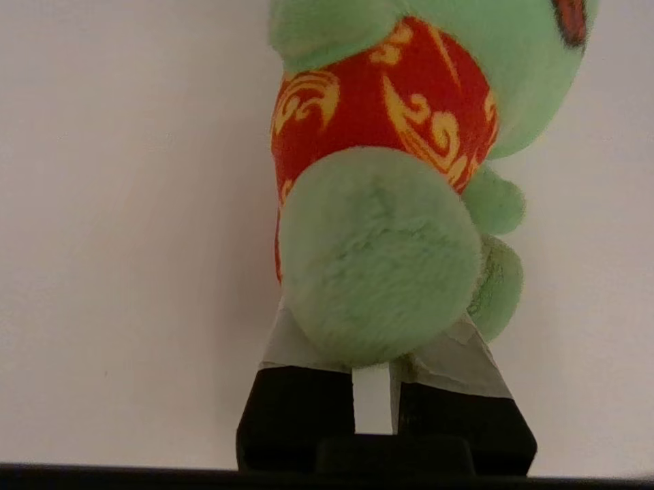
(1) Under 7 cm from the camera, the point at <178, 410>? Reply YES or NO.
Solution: NO
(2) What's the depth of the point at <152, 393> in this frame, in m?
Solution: 0.186 m
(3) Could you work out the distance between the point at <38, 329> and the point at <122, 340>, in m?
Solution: 0.035 m
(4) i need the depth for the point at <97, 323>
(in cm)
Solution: 18.3 cm
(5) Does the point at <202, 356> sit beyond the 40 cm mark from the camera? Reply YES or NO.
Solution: NO
